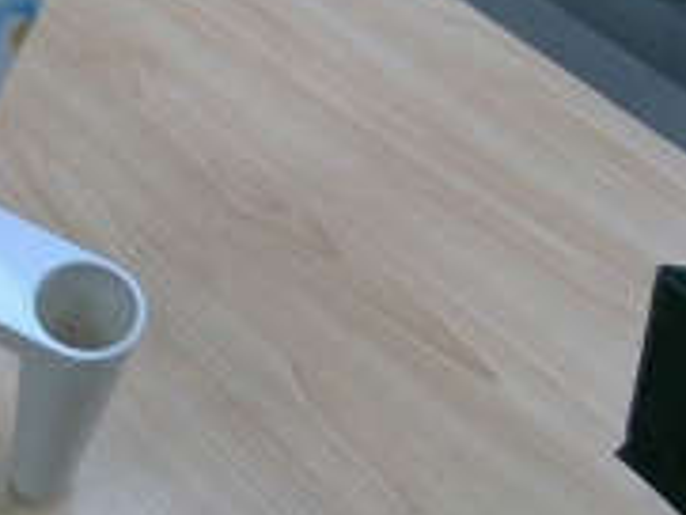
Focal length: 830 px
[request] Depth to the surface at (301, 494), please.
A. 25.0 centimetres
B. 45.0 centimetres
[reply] A. 25.0 centimetres
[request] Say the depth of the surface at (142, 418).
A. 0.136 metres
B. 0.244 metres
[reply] B. 0.244 metres
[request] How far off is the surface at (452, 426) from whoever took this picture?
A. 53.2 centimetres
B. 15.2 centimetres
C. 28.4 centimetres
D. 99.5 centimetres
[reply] C. 28.4 centimetres
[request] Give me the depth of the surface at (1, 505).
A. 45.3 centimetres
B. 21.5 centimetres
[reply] B. 21.5 centimetres
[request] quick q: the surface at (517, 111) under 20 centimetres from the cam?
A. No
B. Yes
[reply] A. No
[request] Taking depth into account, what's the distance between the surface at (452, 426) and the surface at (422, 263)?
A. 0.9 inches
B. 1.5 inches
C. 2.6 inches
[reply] C. 2.6 inches
